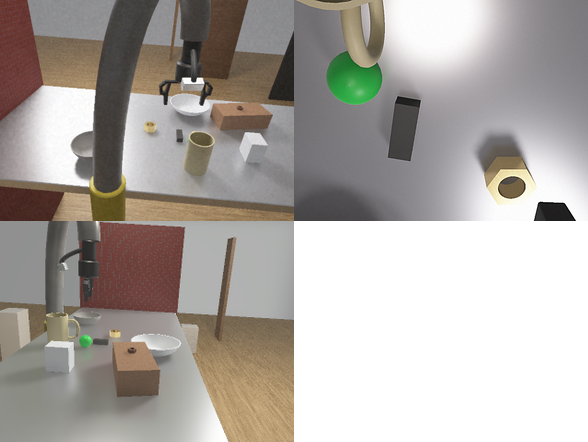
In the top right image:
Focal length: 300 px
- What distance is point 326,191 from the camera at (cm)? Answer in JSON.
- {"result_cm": 29.7}
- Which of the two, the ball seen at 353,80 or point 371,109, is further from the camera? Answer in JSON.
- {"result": "point 371,109"}
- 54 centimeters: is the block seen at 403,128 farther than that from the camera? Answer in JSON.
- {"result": false}
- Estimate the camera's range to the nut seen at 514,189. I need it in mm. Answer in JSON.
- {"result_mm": 283}
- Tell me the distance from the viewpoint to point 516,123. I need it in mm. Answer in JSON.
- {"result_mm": 265}
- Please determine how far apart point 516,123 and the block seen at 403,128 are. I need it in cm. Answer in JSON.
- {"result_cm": 9.7}
